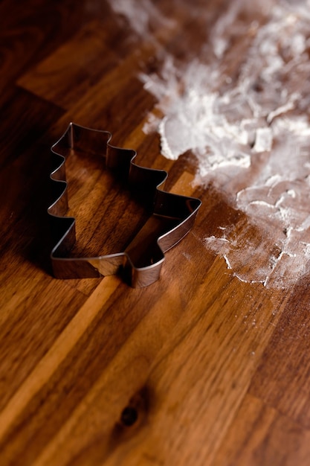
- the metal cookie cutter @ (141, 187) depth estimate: 14.0in
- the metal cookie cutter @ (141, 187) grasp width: 2.6in
